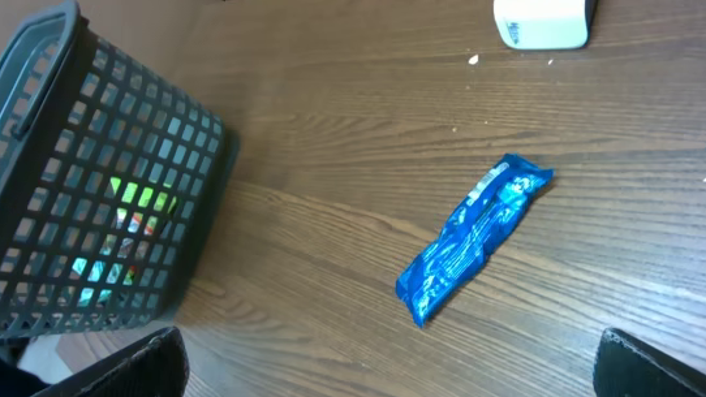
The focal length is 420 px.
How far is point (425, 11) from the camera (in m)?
0.570
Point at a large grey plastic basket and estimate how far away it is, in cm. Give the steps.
Pixel: (100, 143)
Edges: (100, 38), (100, 329)
Size in pixels = 329 - 38 = 291 px
Physical size ≈ 38.6 cm
Depth = focal length · physical size / size in pixels = 420 · 38.6 / 291 = 55.7 cm
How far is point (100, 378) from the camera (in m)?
0.069
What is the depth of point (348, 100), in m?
0.597
